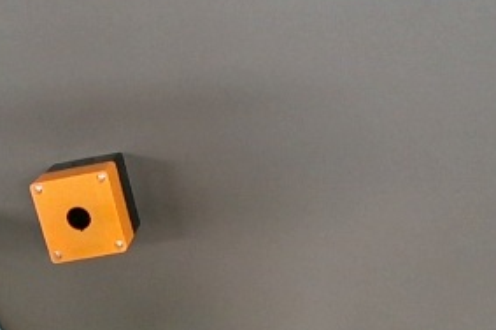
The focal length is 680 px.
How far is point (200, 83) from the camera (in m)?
0.628
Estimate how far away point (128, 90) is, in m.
0.633
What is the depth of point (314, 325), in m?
0.690
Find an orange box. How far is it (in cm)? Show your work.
Pixel: (83, 197)
Endpoints: (39, 218), (132, 200)
Apparent span = √((132 − 39)² + (218 − 200)²) = 95 px
Actual span ≈ 8.3 cm
Depth = focal length × actual span / apparent span = 680 × 8.3 / 95 = 59.4 cm
